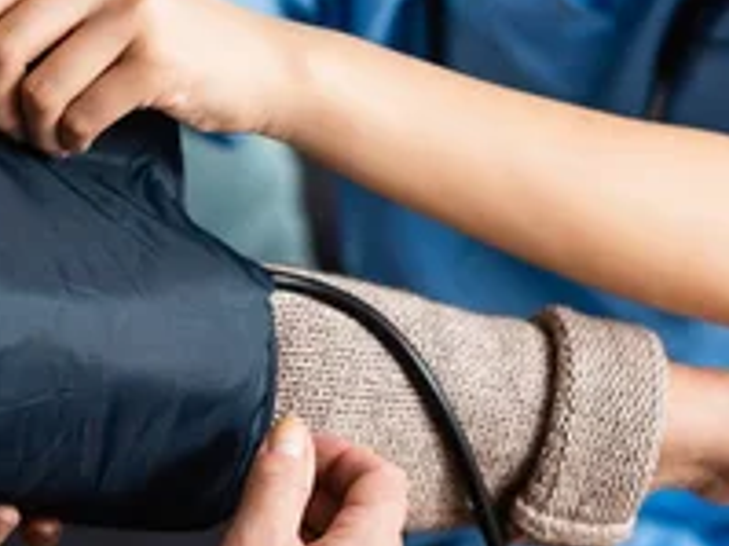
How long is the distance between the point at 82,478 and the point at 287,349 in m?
0.09

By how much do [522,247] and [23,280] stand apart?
0.23 meters

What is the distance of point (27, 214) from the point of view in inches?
33.2

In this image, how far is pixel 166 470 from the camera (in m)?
0.88

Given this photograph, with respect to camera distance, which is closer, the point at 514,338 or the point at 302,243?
the point at 514,338

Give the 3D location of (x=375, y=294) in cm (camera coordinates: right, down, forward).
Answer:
(0, 1, 97)

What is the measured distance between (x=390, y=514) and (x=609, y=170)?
20 cm

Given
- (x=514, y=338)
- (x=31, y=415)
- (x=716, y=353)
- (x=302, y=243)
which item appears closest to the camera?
(x=31, y=415)

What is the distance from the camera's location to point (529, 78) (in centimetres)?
116

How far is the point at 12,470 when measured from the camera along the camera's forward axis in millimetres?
847

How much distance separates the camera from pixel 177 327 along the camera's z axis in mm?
851

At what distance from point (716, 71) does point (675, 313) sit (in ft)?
0.40

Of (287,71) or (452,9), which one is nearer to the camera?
(287,71)

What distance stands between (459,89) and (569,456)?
0.48ft

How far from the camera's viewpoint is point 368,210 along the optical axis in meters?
1.24

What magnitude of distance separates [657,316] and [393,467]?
0.32 meters

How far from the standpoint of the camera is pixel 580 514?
975 millimetres

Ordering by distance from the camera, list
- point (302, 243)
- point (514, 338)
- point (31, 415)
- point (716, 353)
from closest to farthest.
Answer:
point (31, 415), point (514, 338), point (716, 353), point (302, 243)

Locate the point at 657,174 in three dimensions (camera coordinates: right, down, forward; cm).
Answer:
(11, -4, 96)

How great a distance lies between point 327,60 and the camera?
0.91 meters

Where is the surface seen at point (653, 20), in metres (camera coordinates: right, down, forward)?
(0.13, -0.11, 1.11)

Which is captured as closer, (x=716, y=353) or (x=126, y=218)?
(x=126, y=218)

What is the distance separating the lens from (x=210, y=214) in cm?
156
